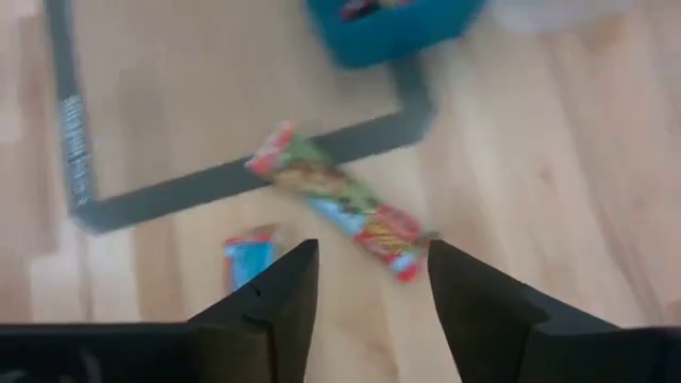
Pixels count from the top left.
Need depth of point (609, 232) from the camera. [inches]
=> ~9.0 in
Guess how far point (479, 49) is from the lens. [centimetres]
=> ~25.6 cm
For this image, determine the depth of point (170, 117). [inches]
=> ~10.9 in
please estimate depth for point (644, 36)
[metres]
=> ~0.245 m
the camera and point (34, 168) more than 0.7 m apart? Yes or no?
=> No
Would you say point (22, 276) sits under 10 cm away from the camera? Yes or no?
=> No
